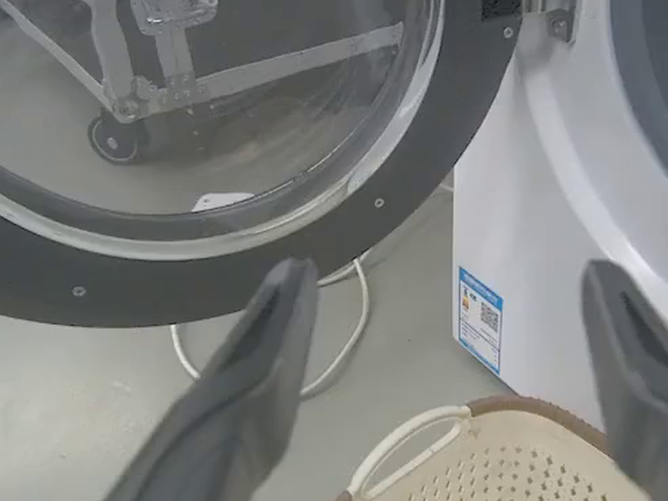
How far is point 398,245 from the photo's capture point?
990 millimetres

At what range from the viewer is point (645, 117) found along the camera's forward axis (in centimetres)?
44.3

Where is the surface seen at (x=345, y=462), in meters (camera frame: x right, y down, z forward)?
(0.013, 0.218, 0.692)

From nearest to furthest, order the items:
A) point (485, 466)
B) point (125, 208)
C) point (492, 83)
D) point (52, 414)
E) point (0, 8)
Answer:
1. point (0, 8)
2. point (125, 208)
3. point (492, 83)
4. point (485, 466)
5. point (52, 414)

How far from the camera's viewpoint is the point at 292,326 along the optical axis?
0.10 meters

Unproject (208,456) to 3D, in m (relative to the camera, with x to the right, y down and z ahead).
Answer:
(-0.014, 0.024, 0.079)

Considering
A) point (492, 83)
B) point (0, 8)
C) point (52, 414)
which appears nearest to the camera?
point (0, 8)

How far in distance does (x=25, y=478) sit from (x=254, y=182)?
503mm

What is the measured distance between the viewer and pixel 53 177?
15.47 inches

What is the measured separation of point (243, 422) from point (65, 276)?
398mm

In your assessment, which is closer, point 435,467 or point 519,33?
point 519,33

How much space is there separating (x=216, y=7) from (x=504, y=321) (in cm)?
42.9

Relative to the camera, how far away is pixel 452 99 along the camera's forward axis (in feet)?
1.52

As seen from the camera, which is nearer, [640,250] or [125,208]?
[125,208]

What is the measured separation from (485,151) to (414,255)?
1.292ft

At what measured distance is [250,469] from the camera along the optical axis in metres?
0.09

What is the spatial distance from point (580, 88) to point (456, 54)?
111 millimetres

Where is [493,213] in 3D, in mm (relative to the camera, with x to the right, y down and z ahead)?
(149, -34, 610)

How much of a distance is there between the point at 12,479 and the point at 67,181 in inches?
18.63

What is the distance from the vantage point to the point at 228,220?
40.5 centimetres

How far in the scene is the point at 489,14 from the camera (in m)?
0.45

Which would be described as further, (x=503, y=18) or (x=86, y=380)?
(x=86, y=380)

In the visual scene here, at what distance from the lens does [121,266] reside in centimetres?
46.0
